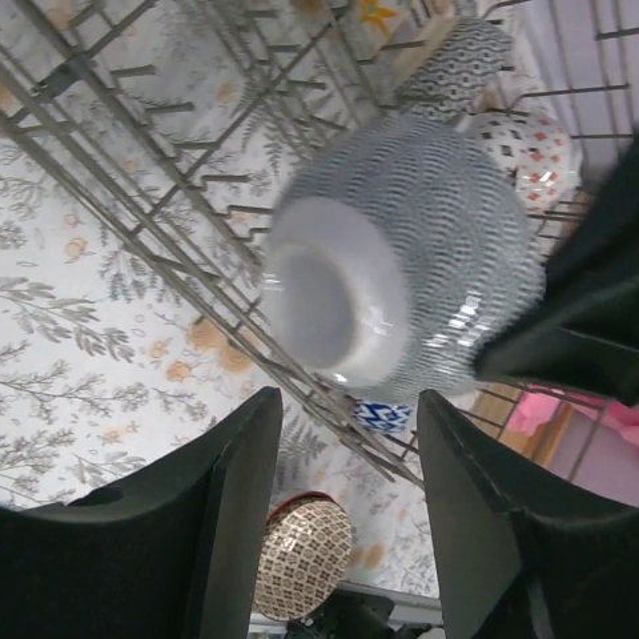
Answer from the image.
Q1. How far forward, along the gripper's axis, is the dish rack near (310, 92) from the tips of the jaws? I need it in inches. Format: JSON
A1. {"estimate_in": 14.6}

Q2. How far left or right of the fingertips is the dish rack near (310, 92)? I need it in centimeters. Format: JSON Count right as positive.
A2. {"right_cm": -3.8}

